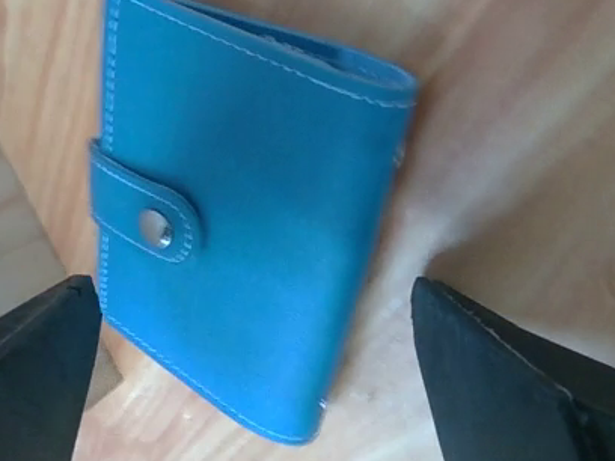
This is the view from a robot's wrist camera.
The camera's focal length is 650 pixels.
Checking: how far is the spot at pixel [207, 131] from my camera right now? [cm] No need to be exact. approximately 14cm
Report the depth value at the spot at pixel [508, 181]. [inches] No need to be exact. approximately 5in
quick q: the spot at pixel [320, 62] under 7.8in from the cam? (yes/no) yes
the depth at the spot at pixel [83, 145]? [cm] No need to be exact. approximately 20cm
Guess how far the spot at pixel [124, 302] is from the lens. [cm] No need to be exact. approximately 18cm
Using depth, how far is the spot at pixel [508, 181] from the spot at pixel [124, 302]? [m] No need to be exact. approximately 0.11m
